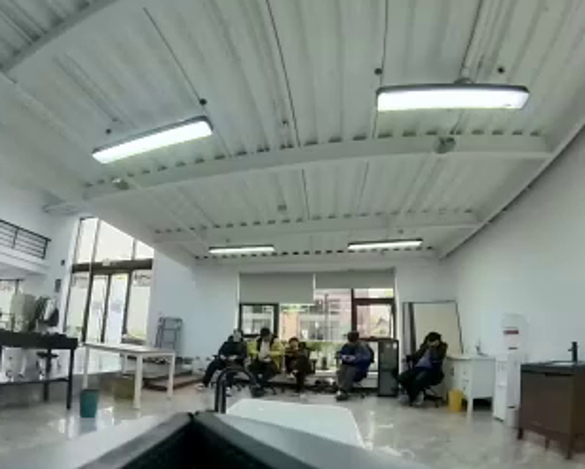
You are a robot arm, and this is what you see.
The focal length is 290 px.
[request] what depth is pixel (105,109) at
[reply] 7.5 feet
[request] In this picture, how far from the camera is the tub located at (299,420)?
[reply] 5.1 feet
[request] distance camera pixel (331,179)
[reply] 12.9 feet
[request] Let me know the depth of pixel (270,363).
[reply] 17.6 feet
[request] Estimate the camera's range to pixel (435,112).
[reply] 9.2 feet
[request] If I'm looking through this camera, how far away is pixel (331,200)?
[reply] 14.8 feet
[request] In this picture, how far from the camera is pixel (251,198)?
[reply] 14.2 feet
